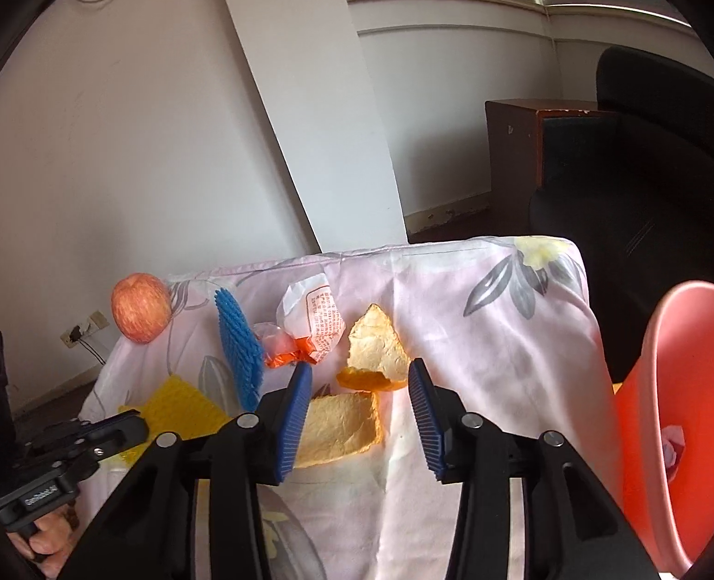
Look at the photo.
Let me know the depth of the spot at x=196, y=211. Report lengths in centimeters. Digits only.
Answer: 77.1
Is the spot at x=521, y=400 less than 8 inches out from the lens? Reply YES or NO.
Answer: YES
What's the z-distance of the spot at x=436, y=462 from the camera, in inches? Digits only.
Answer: 2.7
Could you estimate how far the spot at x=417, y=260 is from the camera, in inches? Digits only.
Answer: 8.9
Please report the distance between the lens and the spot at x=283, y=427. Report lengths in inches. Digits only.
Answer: 2.9
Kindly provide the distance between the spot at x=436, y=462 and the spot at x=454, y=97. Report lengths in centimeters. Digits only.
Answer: 112.5
